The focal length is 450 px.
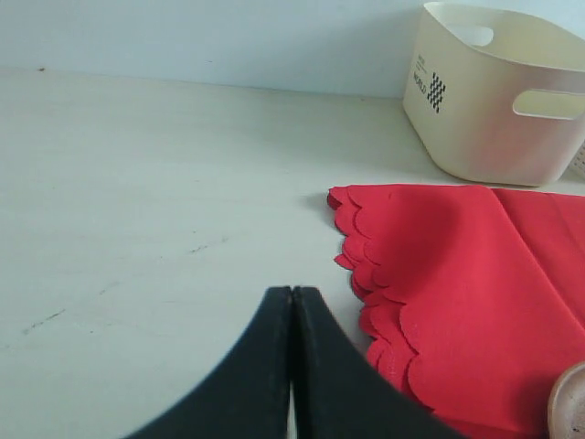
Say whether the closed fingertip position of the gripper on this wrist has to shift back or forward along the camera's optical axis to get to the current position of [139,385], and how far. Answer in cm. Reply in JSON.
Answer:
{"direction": "forward", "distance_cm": 15.4}

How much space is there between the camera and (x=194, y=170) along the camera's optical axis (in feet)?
1.533

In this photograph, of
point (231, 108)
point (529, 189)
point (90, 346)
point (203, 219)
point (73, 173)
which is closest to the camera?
point (90, 346)

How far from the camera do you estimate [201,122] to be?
0.556m

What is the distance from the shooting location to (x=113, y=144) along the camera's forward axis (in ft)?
1.612

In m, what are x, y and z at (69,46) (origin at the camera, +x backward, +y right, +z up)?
(-0.607, -0.296, 0.204)

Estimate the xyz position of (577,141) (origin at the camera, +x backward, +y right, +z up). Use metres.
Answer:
(-0.456, 0.288, 0.058)

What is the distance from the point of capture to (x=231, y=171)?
0.473 meters

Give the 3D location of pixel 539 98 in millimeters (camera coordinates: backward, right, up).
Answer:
(-445, 244, 99)

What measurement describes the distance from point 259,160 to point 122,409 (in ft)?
0.965

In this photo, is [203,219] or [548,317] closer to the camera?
[548,317]

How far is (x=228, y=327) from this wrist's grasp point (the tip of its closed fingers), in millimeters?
207

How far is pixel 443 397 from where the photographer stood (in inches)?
11.08

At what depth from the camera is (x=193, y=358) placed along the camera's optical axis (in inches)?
11.48

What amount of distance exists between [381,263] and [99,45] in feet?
1.583

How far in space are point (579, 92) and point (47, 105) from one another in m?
0.569

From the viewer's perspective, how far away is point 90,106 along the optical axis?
21.87 inches

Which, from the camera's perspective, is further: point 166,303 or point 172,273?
point 172,273

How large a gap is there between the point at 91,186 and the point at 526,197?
0.434 meters

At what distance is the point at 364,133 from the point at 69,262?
1.232ft

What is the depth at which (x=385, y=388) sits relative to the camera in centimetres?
7.3

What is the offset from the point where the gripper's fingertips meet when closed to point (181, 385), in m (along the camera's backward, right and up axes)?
(-0.156, -0.068, -0.081)

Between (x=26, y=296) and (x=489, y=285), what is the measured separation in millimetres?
344

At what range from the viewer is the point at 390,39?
24.77 inches

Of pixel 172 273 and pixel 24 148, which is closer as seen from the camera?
pixel 172 273

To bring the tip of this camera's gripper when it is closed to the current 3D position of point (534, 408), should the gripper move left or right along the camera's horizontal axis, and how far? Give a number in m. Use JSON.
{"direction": "right", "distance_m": 0.150}

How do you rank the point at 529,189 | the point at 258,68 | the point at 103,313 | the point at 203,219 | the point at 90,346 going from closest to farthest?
the point at 90,346
the point at 103,313
the point at 203,219
the point at 529,189
the point at 258,68
